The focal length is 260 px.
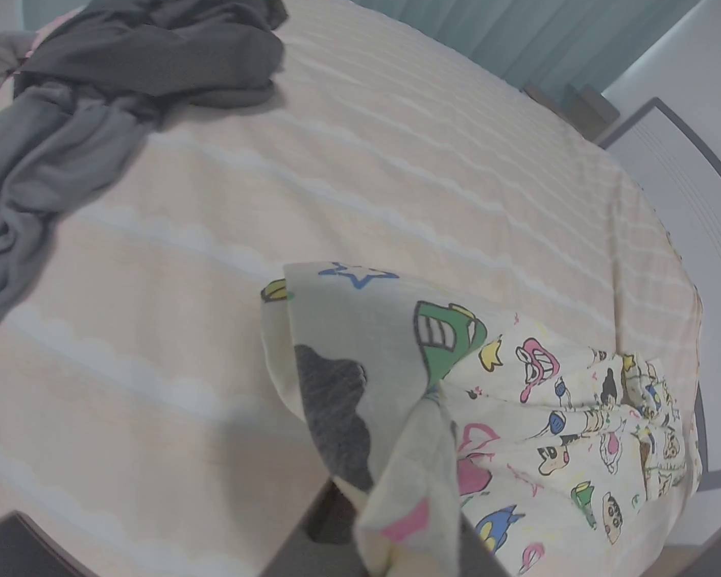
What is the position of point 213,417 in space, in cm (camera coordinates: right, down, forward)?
(-7.0, 5.9, 10.7)

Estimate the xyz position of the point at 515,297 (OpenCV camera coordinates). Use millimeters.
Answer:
(138, 7, 212)

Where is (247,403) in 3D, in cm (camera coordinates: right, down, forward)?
(-5.5, 5.4, 11.6)

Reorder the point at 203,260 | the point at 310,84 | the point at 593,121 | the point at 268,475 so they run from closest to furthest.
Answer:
the point at 268,475
the point at 203,260
the point at 310,84
the point at 593,121

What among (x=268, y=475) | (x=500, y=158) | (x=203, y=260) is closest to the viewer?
(x=268, y=475)

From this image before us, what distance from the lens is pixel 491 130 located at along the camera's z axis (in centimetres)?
39.6

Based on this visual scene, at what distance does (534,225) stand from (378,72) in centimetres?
32.2

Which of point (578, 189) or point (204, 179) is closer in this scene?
point (204, 179)

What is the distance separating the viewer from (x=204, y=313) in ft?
0.415

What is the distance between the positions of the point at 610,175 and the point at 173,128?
37.47 inches

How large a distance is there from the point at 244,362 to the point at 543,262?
0.302m

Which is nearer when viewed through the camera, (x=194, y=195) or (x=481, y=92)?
(x=194, y=195)

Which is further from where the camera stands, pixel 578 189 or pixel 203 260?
pixel 578 189

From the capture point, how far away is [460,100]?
41.3 cm

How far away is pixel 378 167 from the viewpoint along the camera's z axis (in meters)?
0.224

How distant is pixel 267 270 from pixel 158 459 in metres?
0.111

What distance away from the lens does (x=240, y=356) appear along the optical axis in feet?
0.407

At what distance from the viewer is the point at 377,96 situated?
0.294 meters

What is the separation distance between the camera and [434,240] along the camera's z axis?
0.205 metres

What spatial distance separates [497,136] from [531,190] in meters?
0.134

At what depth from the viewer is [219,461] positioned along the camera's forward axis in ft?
0.325

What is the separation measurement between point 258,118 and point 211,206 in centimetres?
11.0

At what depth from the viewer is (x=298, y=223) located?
16.9 centimetres
